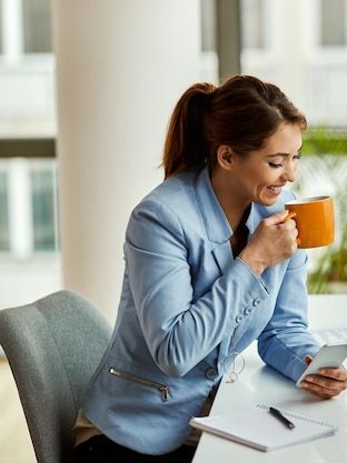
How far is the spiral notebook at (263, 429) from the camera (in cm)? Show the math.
Opposite edges: (190, 421), (336, 431)
Real size across the view ≈ 27.6 cm
Apparent size = sqrt((336 - 190)^2 + (431 - 421)^2) = 146 px
Focal length ≈ 1490 px
Distance from the camera = focal length * real size / apparent size = 1490 * 27.6 / 146 = 281.7 cm
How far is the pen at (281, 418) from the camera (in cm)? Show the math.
Opposite edges: (269, 407), (294, 428)
Real size across the view ≈ 6.4 cm
Apparent size = sqrt((294 - 269)^2 + (428 - 407)^2) = 33 px
Distance from the camera = focal length * real size / apparent size = 1490 * 6.4 / 33 = 289.0 cm
